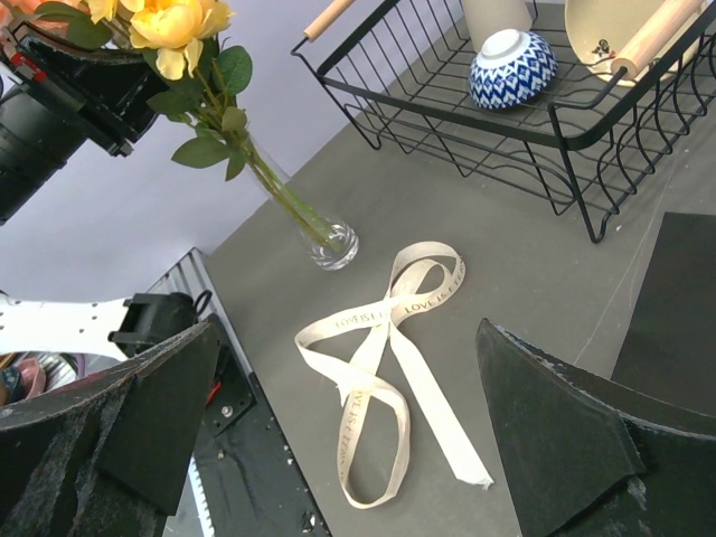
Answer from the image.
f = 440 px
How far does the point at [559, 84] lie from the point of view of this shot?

55.7 centimetres

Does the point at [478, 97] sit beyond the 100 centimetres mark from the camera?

no

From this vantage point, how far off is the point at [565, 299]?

41.3 centimetres

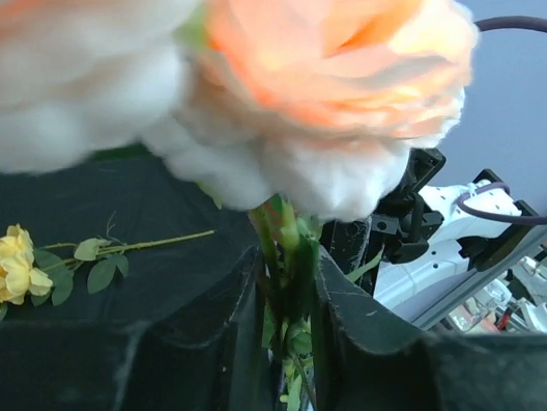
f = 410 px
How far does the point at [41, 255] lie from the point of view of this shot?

51.8 centimetres

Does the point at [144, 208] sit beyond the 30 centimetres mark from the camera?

yes

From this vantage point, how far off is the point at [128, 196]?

73.2 centimetres

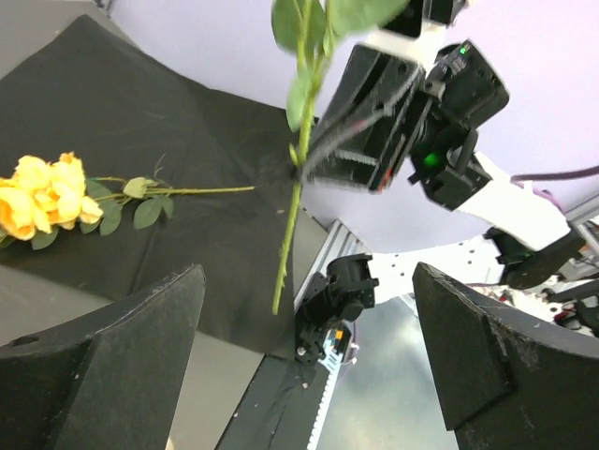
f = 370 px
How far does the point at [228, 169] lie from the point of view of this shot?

73.7 centimetres

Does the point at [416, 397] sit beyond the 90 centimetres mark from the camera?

no

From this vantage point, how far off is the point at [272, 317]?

59.6 centimetres

